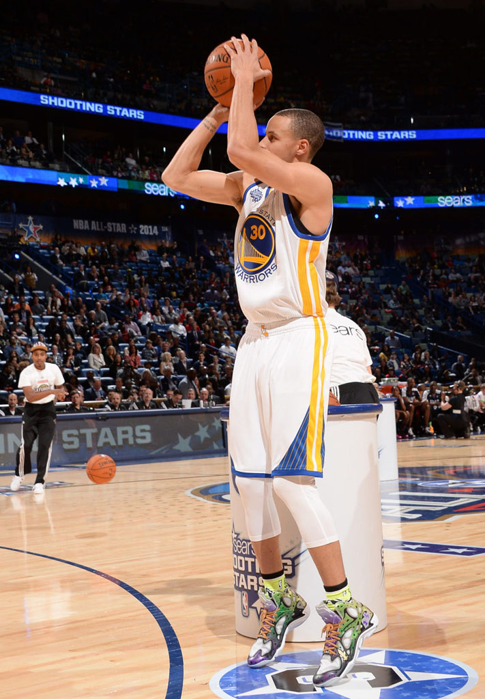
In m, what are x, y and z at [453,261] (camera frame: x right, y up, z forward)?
(9.11, 3.79, 35.47)

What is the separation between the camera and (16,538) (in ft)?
22.5

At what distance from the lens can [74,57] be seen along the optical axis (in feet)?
94.8

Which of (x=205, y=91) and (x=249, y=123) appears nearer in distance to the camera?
(x=249, y=123)

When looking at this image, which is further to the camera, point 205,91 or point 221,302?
point 205,91

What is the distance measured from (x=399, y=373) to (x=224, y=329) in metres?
5.64

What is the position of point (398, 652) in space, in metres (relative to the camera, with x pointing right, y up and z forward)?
(0.63, -1.23, 3.32)

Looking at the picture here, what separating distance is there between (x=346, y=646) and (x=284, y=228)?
5.40 feet

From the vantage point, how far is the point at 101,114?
27000mm

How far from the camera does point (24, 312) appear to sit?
63.6ft

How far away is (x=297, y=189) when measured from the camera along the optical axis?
325 centimetres

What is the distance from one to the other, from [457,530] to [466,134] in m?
32.2

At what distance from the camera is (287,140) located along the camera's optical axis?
346 centimetres

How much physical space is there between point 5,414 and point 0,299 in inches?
250

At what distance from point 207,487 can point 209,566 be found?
16.7 feet

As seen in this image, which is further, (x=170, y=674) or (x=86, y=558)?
(x=86, y=558)

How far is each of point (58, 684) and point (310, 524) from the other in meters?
1.13

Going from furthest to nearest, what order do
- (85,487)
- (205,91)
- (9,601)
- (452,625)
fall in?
(205,91)
(85,487)
(9,601)
(452,625)

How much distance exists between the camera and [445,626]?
12.1 feet

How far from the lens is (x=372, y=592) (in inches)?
143

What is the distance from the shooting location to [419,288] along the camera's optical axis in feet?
111

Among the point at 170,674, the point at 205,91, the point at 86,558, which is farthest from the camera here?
the point at 205,91

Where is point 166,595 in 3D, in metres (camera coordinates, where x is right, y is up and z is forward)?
(-0.43, -1.38, 4.61)
